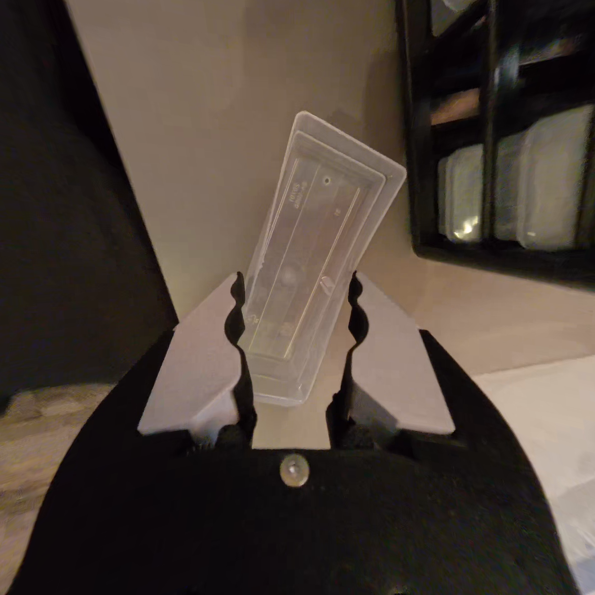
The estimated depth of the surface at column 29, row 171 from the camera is 0.163 m.
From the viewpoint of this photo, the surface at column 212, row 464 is 0.050 m away.
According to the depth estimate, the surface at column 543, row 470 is 0.338 m from the camera.
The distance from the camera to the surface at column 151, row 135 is 0.161 m.
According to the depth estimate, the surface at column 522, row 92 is 0.127 m from the camera.
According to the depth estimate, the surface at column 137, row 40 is 0.146 m from the camera.
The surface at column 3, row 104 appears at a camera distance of 0.150 m.
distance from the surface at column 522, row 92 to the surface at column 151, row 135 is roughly 0.212 m
